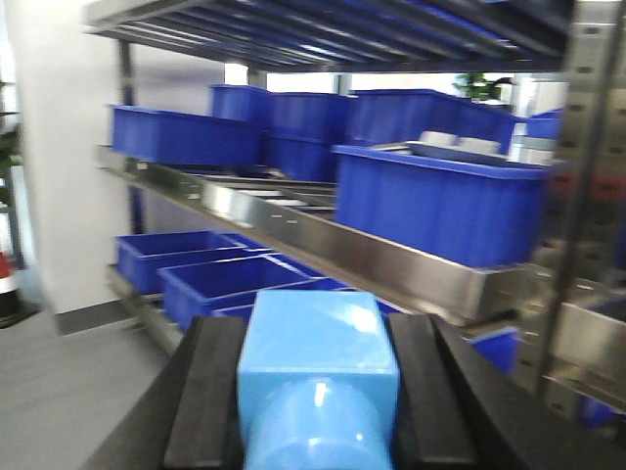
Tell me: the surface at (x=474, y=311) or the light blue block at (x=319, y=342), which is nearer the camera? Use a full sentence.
Comparing how far the surface at (x=474, y=311) and the light blue block at (x=319, y=342) are from the camera, the nearer is the light blue block at (x=319, y=342).

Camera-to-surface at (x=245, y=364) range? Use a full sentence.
The camera is separated from the surface at (x=245, y=364) by 9.0 cm.

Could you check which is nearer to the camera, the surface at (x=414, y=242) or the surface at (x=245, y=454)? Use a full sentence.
Out of the surface at (x=414, y=242) and the surface at (x=245, y=454), closest to the camera is the surface at (x=245, y=454).

